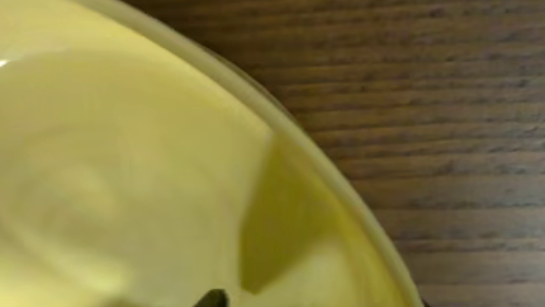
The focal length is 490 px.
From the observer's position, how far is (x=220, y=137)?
0.093m

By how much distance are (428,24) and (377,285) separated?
0.165 feet

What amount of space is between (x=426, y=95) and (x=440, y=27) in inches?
0.49

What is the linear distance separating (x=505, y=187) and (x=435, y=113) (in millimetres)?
21

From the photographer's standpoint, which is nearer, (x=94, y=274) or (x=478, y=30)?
(x=478, y=30)

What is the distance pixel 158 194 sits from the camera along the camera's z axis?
9.9 centimetres

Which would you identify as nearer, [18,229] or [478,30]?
[478,30]

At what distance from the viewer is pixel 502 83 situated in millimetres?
87

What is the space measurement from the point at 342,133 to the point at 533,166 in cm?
3.8

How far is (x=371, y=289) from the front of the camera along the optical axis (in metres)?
0.095

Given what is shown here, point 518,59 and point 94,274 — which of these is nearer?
point 518,59

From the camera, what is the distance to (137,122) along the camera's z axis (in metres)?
0.094

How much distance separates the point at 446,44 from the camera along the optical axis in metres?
0.085

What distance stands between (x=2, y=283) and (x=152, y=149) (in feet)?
0.158

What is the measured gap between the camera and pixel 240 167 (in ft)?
0.310

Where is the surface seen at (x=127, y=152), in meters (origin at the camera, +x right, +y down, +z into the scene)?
(-0.028, 0.000, 0.096)

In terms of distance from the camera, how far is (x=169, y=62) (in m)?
0.089

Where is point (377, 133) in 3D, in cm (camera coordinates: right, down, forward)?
(2.0, -0.4, 9.3)

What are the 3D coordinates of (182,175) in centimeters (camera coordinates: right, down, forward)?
(-1.7, 0.4, 9.7)

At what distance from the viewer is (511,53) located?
85 millimetres

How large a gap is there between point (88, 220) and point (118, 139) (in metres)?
0.020
